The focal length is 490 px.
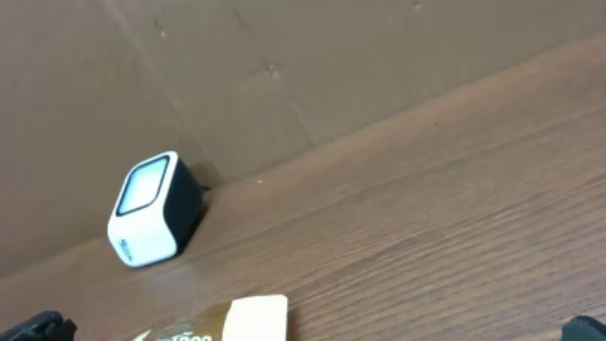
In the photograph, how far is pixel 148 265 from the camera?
611mm

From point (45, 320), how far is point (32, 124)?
720mm

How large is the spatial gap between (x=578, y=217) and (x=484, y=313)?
10.0cm

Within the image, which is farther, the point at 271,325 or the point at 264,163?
the point at 264,163

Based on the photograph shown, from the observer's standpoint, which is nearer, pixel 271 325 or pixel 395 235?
pixel 271 325

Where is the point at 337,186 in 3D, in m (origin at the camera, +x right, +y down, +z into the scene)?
(0.039, 0.017, 0.539)

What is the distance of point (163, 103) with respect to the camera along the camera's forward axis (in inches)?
26.14

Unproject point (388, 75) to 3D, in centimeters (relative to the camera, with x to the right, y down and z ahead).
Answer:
(10.6, -11.8, 59.4)

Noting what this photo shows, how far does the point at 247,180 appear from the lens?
2.235 feet

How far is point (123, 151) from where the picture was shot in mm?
716

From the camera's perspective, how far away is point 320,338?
0.359 m

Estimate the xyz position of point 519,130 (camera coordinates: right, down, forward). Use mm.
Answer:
(207, -38, 450)

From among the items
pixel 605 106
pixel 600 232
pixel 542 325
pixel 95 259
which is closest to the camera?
pixel 542 325

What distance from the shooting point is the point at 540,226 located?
0.339 m

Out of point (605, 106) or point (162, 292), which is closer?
point (605, 106)

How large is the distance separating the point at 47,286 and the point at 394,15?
0.617m

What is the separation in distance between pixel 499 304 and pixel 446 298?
0.120ft

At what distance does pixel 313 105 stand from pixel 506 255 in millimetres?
355

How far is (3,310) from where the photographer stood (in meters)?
0.737

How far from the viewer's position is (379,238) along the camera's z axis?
1.388ft

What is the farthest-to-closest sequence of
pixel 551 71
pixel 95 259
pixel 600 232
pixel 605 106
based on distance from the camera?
pixel 95 259, pixel 551 71, pixel 605 106, pixel 600 232

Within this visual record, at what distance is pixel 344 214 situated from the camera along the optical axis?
48.4cm

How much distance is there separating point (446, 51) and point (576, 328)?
523mm
